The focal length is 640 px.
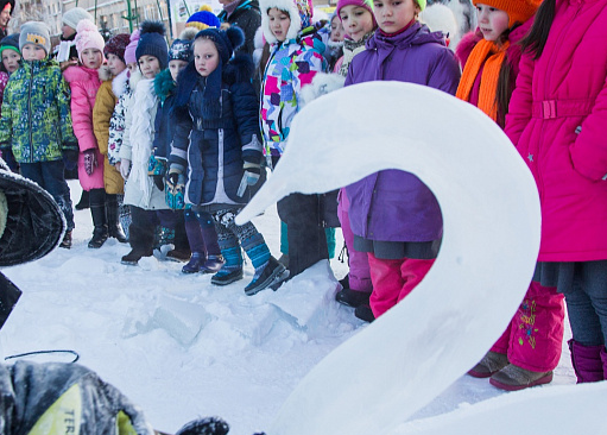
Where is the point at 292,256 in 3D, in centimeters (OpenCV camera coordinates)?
(-7, 25, 426)

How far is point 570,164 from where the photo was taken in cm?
226

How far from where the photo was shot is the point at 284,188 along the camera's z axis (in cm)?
114

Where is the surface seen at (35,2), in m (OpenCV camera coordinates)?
(-19.15, -15.30, 44.96)

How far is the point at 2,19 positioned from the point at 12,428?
7.21 metres

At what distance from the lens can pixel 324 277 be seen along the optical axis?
12.9ft

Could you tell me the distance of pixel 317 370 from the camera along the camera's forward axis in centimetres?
129

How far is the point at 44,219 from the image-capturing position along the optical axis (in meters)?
1.57

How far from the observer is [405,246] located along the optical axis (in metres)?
2.97

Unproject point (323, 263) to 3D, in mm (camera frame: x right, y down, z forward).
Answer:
(127, 292, 4123)

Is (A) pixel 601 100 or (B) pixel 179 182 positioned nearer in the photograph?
(A) pixel 601 100

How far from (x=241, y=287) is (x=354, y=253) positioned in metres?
0.95

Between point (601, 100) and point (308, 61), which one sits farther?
point (308, 61)

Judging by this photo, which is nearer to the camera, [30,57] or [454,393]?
[454,393]

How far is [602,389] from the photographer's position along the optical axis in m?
1.30

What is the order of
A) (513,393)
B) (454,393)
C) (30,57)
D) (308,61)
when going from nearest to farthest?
(513,393), (454,393), (308,61), (30,57)

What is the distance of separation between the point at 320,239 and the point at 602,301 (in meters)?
2.13

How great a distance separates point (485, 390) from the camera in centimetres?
282

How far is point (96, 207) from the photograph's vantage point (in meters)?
5.94

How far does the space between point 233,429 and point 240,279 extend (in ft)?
6.73

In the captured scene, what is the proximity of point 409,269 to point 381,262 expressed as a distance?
146 millimetres

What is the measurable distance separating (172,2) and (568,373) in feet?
37.1

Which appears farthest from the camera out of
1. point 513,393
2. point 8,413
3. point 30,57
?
point 30,57
